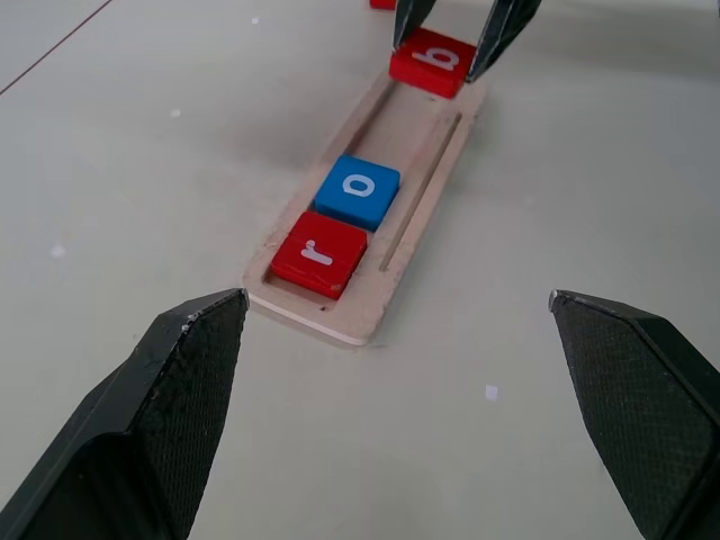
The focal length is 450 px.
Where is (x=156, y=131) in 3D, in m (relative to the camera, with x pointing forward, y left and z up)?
(0.226, 0.104, 0.072)

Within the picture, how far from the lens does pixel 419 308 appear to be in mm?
178

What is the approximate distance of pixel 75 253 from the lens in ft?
0.617

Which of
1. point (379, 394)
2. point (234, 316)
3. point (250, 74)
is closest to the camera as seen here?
point (234, 316)

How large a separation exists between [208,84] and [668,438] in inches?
10.08

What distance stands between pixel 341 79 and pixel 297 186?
0.080 meters

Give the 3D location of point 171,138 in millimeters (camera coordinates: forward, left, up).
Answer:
(224, 95, 67)

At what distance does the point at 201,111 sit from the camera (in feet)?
0.768

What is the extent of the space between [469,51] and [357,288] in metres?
0.109

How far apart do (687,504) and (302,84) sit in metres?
0.242

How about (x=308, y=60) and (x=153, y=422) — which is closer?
(x=153, y=422)

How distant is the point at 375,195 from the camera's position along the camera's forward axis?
195 millimetres

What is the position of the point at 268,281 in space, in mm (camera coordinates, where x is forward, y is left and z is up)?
(178, 36, -4)

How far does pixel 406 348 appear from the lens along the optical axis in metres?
0.169

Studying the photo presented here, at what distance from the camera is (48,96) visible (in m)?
0.231

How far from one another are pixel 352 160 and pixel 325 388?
10.3 cm

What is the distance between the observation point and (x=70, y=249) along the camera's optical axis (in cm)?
18.9

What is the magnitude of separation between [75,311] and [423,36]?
0.181 m

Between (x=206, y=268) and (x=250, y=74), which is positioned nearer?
(x=206, y=268)

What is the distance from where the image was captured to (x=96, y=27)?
0.853 ft

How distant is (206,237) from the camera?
19.4cm

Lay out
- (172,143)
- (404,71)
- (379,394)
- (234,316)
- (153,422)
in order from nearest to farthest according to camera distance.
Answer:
(153,422), (234,316), (379,394), (404,71), (172,143)

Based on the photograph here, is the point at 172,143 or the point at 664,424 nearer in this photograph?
the point at 664,424
